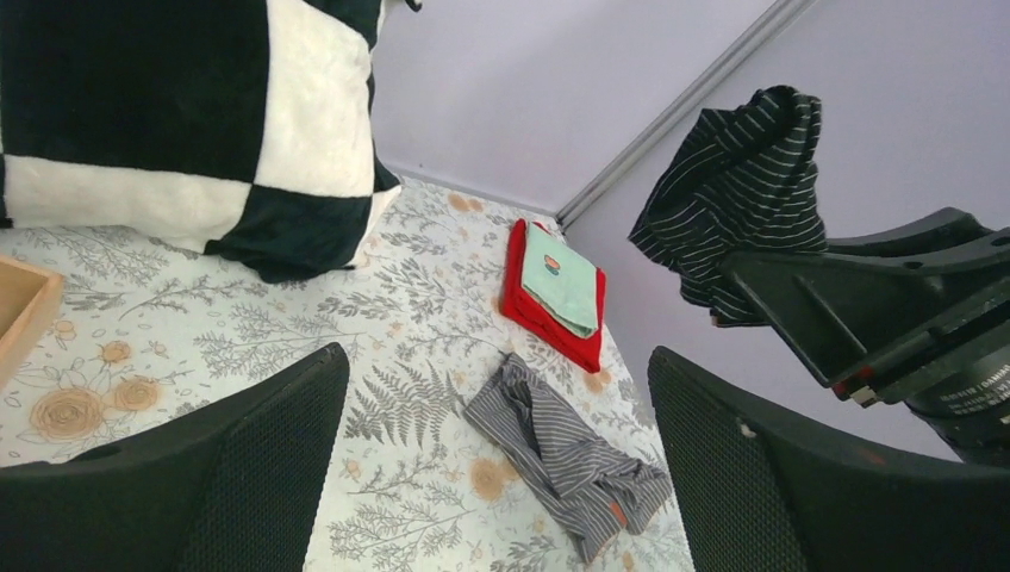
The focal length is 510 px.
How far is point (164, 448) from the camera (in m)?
0.076
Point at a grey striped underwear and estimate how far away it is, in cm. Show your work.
Position in the image: (600, 491)
Edges: (478, 394), (642, 531)
Apparent span = √((642 − 478)² + (531 − 394)²) = 214 px
Actual span ≈ 27.0 cm
Depth = focal length × actual span / apparent span = 510 × 27.0 / 214 = 64.3 cm
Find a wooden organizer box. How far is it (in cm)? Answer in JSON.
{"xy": [30, 283], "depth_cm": 35.2}
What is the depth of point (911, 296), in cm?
22.9
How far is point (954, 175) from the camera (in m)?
0.635
